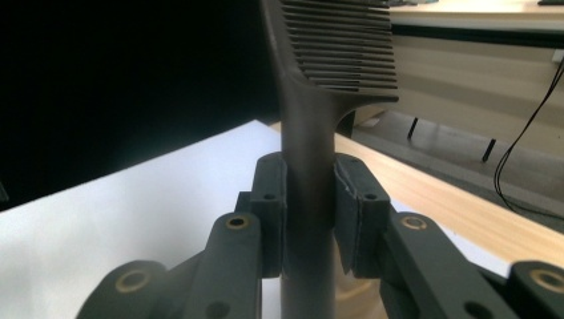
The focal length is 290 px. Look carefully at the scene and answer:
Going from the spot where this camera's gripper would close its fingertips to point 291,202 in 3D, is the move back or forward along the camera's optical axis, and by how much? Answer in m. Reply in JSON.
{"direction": "back", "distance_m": 0.024}

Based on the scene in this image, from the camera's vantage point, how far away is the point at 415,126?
1860 mm

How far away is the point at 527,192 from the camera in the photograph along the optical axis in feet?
4.14

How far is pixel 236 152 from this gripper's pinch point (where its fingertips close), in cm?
38.3

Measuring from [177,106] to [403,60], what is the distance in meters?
1.28

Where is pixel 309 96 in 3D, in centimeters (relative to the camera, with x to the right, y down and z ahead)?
(0.8, -1.8, 8.3)

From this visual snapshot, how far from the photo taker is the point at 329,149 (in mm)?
87

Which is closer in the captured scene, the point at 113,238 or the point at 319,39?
the point at 319,39

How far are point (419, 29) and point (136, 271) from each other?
44.43 inches

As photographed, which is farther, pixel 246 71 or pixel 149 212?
pixel 246 71

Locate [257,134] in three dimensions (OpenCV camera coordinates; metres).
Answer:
(-0.043, -0.046, 0.532)

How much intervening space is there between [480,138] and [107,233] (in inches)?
75.30

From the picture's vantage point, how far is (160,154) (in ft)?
1.75

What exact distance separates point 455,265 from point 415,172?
40.6 centimetres

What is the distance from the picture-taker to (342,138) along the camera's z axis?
53.8 centimetres

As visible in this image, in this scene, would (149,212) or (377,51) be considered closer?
(377,51)

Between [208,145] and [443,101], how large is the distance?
1252 millimetres

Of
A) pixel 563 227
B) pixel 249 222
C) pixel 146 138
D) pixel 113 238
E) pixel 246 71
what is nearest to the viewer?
pixel 249 222

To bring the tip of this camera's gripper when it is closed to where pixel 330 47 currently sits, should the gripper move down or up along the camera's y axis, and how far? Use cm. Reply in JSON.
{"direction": "up", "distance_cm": 4.2}

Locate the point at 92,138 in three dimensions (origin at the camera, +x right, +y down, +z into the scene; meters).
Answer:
(-0.302, -0.034, 0.459)

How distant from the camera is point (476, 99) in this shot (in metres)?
1.23

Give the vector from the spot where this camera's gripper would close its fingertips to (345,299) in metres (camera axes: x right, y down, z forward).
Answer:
(0.029, 0.074, 0.056)

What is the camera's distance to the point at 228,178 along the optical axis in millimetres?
420

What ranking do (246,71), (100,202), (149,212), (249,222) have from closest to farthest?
(249,222) < (149,212) < (100,202) < (246,71)

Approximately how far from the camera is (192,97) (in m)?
0.54

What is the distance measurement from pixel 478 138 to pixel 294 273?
1955 mm

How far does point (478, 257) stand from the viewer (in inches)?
10.63
